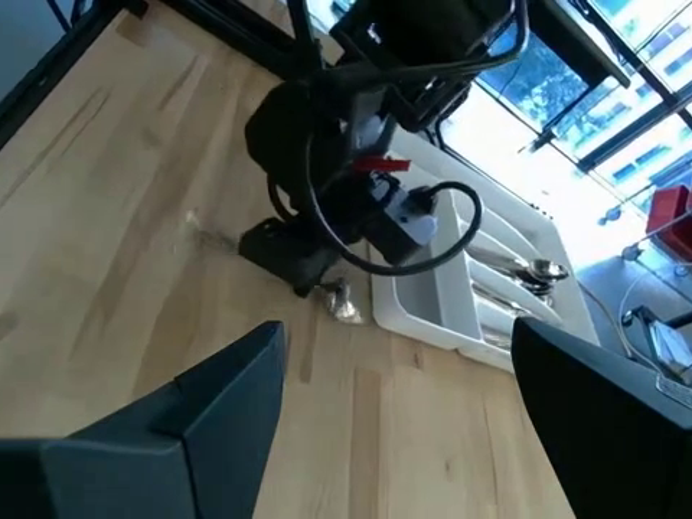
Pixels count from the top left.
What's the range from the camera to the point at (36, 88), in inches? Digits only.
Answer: 15.2
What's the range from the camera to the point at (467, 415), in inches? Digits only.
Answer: 19.1
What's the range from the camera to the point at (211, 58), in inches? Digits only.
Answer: 21.2
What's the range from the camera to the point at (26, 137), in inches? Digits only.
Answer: 14.1
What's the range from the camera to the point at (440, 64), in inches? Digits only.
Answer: 11.2
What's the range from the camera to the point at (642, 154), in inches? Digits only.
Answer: 146.3
